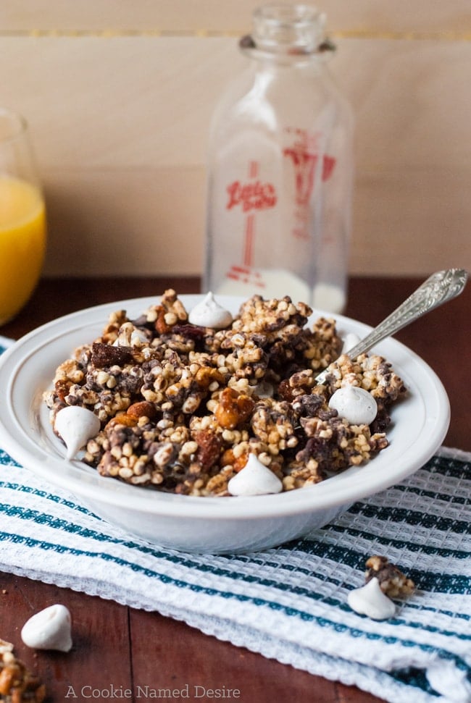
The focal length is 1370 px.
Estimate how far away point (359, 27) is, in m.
0.75
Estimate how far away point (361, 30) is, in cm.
75.3
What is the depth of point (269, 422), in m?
0.53
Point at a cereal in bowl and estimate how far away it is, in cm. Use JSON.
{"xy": [221, 396], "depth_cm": 53.4}
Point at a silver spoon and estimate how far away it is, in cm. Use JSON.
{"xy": [411, 309], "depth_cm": 59.9}
